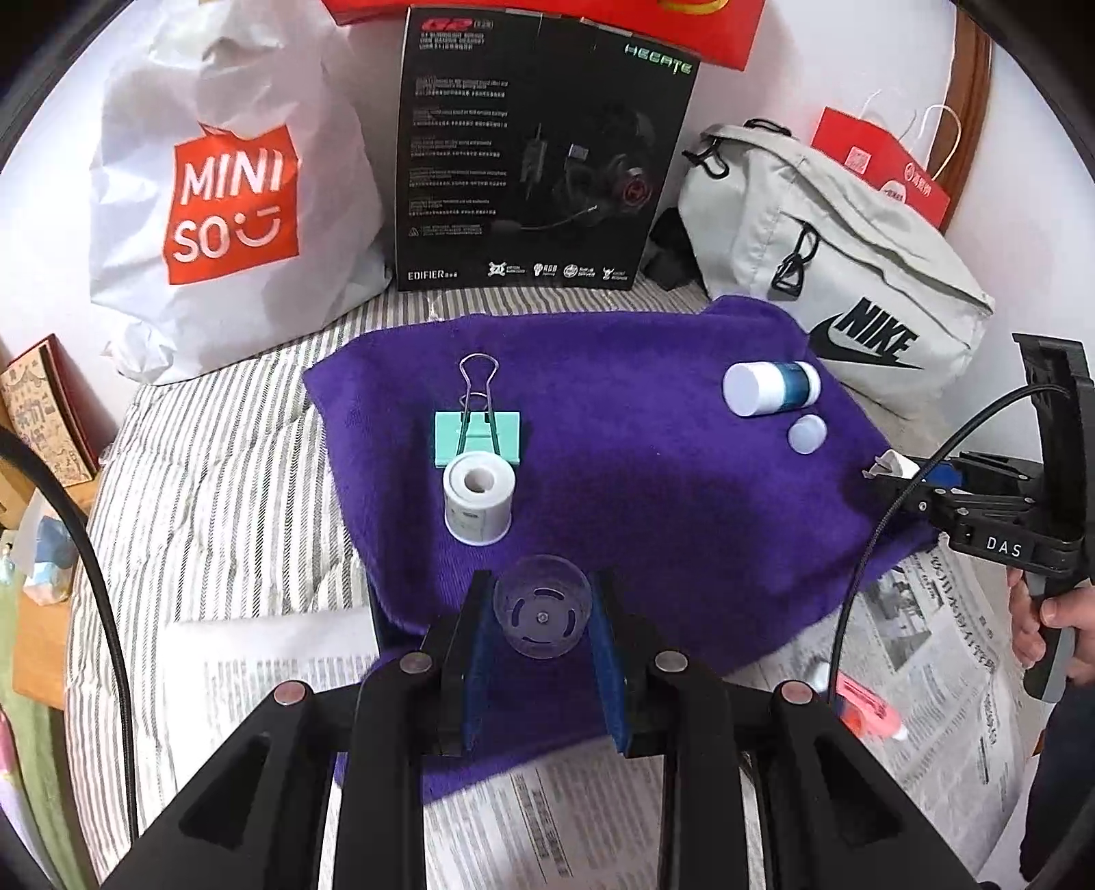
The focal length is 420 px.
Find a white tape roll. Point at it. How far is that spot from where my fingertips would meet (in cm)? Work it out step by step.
Where the fingertips would meet: at (540, 585), depth ≈ 13.1 cm
White tape roll: at (477, 480), depth ≈ 17.0 cm
Forward = object depth - fingertip depth = 17.0 - 13.1 = 3.9 cm
Right of the fingertips ≈ -2.6 cm
Down from the fingertips ≈ -3.3 cm
Straight-line distance = √(forward² + right² + down²) = √(3.9² + (-2.6)² + (-3.3)²) = 5.7 cm
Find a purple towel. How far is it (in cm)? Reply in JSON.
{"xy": [731, 539], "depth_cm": 20.0}
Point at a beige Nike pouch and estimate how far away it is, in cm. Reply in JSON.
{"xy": [781, 224], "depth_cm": 25.3}
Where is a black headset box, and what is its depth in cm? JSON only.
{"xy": [541, 128], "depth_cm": 21.7}
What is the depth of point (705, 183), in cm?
29.8
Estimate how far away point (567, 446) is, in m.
0.22
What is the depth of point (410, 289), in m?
0.30
